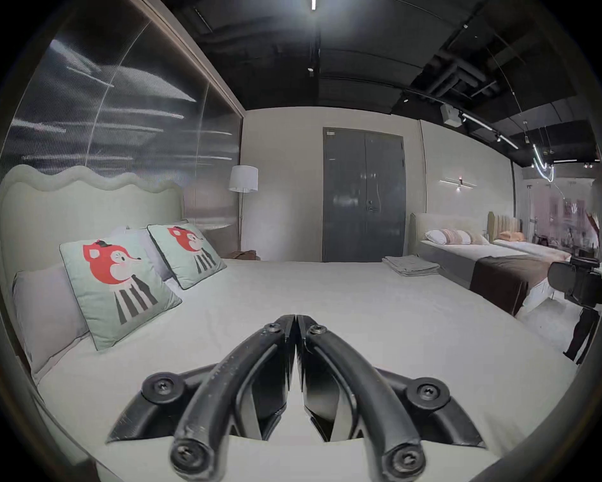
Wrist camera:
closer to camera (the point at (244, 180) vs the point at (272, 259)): the point at (244, 180)
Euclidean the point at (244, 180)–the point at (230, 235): 2.9ft
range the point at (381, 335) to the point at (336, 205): 8.2ft
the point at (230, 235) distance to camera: 8.2ft
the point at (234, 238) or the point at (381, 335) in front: the point at (381, 335)
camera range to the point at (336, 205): 9.2ft
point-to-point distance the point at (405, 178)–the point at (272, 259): 8.8ft
